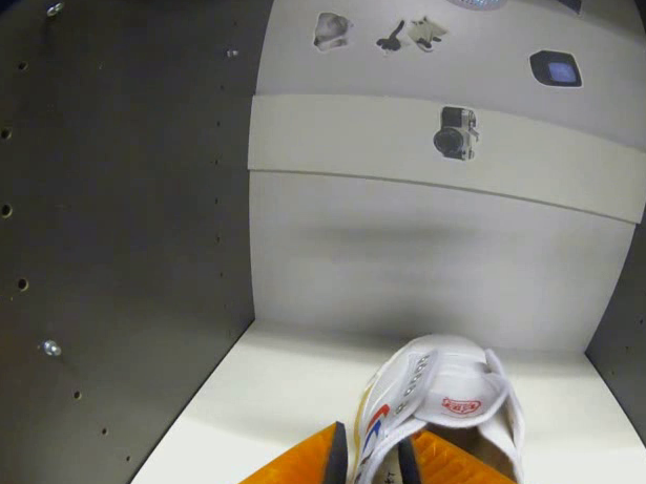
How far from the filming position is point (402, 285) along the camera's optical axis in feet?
0.934

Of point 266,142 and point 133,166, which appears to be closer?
point 133,166

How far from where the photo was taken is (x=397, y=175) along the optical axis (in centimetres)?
26.1

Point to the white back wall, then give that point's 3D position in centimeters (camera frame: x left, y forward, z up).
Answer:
(429, 260), at (-8.7, 27.3, -1.7)

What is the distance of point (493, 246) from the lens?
0.841 ft

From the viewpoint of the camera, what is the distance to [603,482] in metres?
0.107

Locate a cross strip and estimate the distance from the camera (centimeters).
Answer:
[366,140], 25.9 centimeters

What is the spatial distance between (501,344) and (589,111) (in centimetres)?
26.0

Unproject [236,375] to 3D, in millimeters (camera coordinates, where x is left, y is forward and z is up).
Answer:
(71, 247, -117)

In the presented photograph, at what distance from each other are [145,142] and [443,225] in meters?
0.221

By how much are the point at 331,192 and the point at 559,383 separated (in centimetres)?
27.3

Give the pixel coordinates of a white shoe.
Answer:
(444, 397)

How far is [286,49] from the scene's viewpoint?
0.832 ft

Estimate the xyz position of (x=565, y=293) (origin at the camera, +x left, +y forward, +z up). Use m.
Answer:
(-0.214, 0.248, -0.047)

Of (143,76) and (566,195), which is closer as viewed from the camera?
(143,76)

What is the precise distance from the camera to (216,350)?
25.6 cm

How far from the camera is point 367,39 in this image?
23.8cm

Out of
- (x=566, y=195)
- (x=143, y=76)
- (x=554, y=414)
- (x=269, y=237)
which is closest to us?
(x=143, y=76)

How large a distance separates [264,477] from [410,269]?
22.2cm

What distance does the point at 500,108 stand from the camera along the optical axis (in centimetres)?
22.8
